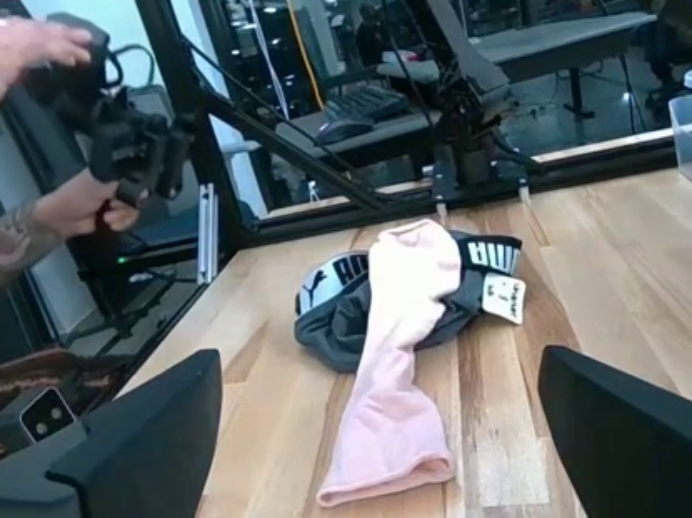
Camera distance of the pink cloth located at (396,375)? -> 378 millimetres or so.
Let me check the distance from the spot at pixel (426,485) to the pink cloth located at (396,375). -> ~85 millimetres
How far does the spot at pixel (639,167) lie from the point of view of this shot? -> Somewhere near 708 millimetres.
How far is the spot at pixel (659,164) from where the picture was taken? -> Looks like 699 millimetres.
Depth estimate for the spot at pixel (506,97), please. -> 687 millimetres, roughly.
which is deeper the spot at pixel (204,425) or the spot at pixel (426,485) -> Looks like the spot at pixel (426,485).
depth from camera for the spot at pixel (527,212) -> Depth: 660 millimetres.
